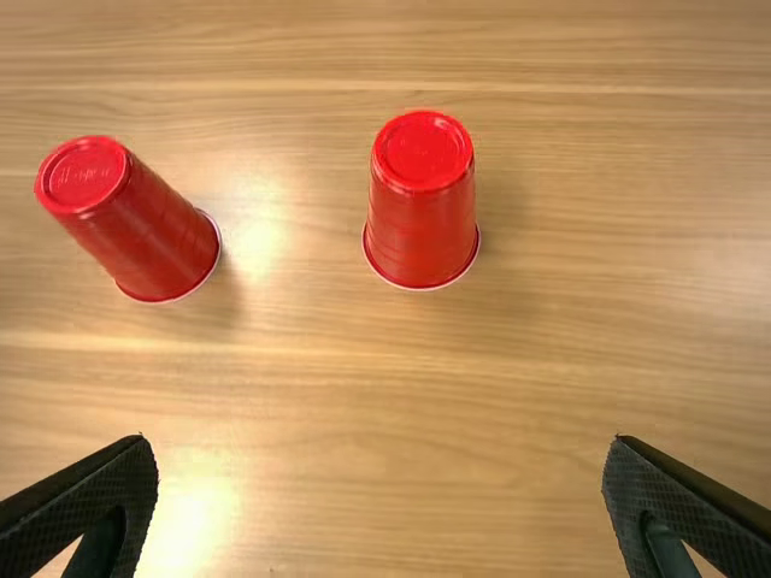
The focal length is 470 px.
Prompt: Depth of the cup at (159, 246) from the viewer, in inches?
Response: 13.5 in.

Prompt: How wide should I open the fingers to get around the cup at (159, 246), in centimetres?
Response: 7.2 cm.

